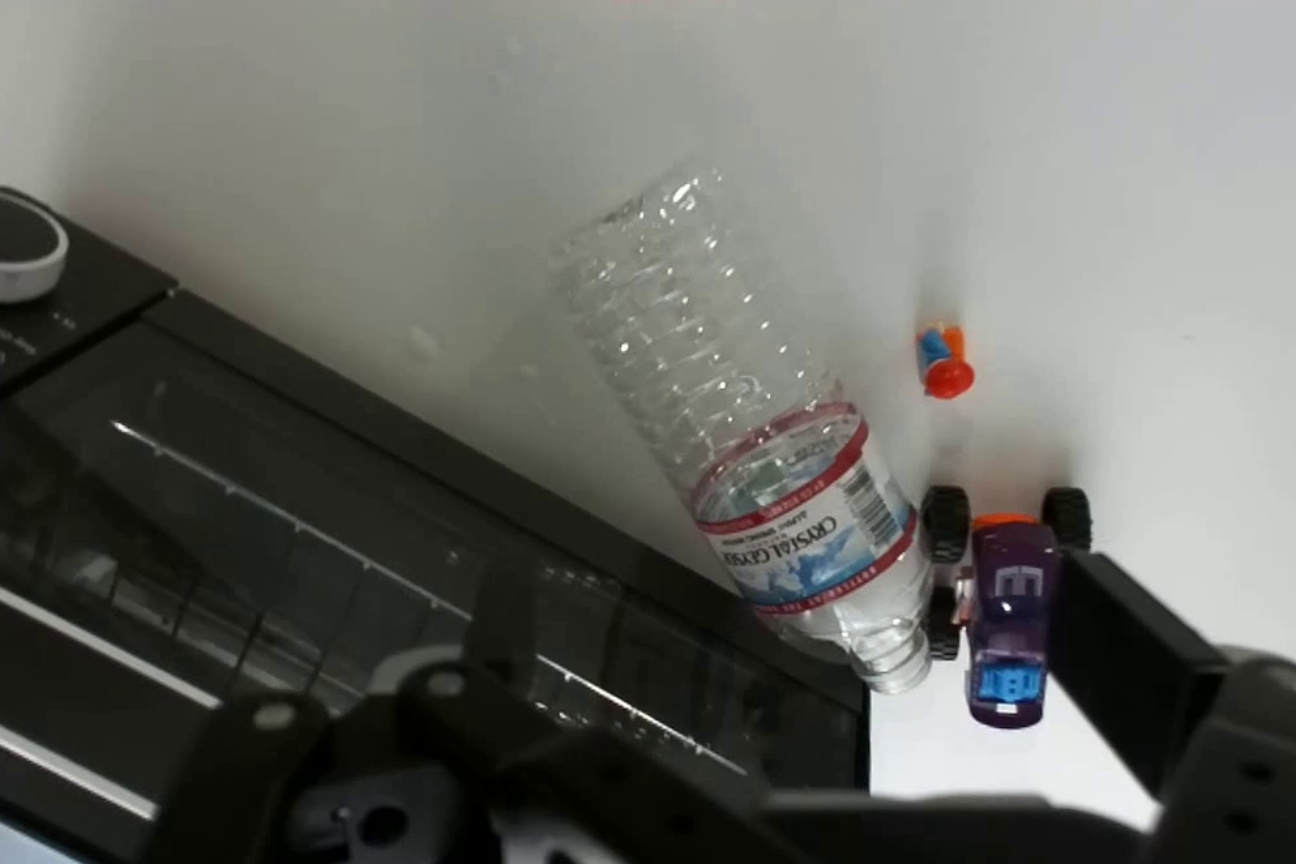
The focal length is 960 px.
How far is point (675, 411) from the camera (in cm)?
32.6
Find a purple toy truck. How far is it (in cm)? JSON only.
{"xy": [1009, 614], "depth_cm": 31.4}
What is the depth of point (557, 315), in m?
0.351
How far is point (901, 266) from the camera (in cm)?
32.0
